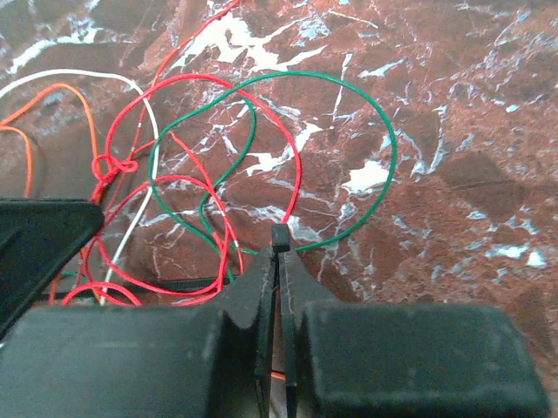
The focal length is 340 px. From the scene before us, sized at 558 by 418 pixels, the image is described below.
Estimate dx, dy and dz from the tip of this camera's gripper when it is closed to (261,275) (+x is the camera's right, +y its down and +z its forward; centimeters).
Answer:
(-0.1, 0.2, -4.4)

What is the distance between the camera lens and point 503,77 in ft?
0.48

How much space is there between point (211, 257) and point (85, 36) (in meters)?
0.21

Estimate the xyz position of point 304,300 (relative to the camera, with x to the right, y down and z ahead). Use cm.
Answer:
(0.6, 2.2, 8.5)

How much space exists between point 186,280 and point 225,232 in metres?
0.03

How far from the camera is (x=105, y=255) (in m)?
0.18

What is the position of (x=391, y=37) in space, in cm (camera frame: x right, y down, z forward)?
(5.5, -8.6, 16.9)

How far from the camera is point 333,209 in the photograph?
0.504ft

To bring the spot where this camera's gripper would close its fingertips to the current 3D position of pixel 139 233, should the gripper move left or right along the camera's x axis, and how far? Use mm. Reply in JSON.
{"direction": "left", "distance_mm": 71}

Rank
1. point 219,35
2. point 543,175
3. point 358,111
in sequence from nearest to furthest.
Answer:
point 543,175
point 358,111
point 219,35

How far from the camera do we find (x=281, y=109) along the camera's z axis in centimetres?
17.8

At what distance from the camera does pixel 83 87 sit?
23.5 centimetres

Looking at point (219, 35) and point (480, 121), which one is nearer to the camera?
point (480, 121)

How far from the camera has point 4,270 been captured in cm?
12.9

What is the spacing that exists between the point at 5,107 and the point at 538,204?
1.120ft

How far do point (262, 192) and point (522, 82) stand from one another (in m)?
0.12

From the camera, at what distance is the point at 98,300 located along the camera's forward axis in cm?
18.0

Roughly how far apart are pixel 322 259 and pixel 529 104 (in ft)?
0.35

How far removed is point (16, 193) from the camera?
0.23m

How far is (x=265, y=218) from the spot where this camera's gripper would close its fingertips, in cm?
2.1

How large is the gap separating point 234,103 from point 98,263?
11.6cm

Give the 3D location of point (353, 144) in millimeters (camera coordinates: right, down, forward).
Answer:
(34, -31, 159)

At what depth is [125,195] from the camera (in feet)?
0.64

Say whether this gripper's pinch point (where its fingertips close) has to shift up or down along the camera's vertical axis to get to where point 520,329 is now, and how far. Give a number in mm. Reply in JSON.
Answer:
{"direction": "down", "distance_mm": 24}

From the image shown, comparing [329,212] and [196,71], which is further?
[196,71]

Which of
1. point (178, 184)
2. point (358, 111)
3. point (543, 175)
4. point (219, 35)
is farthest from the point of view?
point (219, 35)
